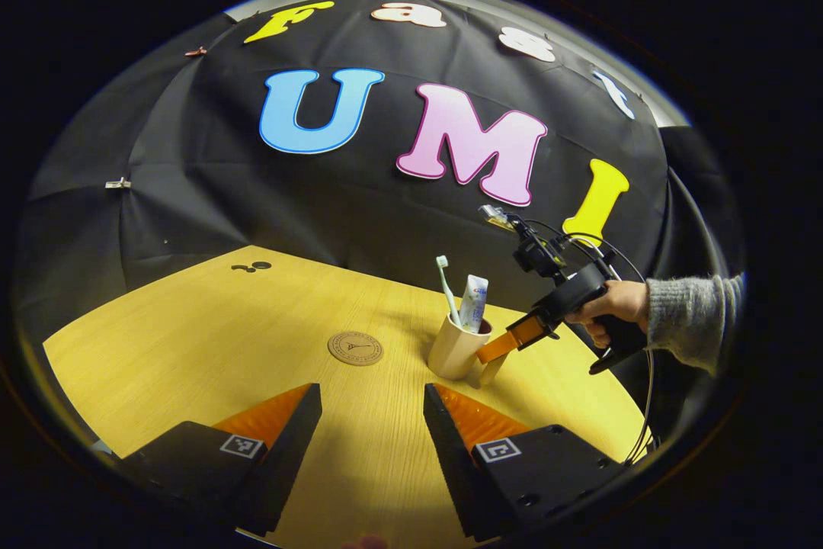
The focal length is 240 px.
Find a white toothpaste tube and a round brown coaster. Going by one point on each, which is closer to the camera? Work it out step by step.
White toothpaste tube: pixel (475, 303), depth: about 34.0 cm
Round brown coaster: pixel (355, 348), depth: about 38.3 cm
Comparison: 34.0 < 38.3
Closer to the camera: white toothpaste tube
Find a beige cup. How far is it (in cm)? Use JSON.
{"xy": [455, 352], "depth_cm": 32.9}
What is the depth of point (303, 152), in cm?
53.2
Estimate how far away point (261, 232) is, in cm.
68.7
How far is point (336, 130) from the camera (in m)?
0.492
